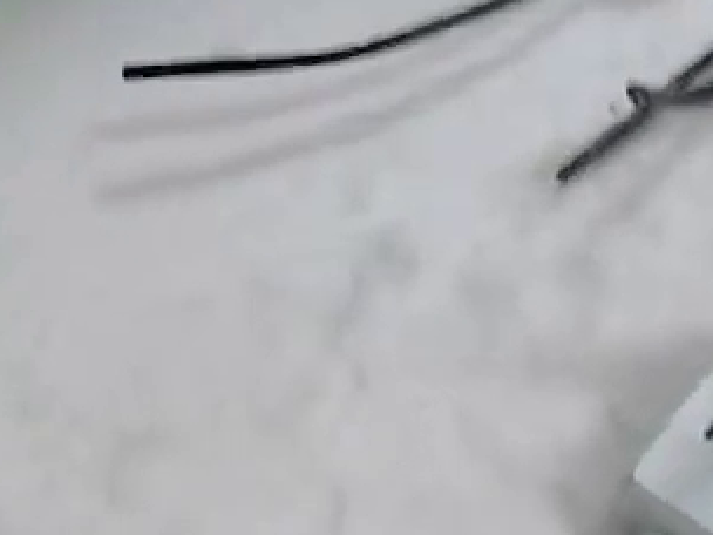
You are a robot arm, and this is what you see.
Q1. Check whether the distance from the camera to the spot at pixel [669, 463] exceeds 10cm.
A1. Yep

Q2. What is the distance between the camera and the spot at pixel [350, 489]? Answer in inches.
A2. 6.9in

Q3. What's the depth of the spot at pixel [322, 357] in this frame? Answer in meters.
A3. 0.190m

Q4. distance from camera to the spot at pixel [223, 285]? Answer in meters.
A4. 0.202m

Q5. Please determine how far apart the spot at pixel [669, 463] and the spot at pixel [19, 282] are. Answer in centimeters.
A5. 12.7cm

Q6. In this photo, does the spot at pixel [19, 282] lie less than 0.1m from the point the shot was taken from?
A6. Nope

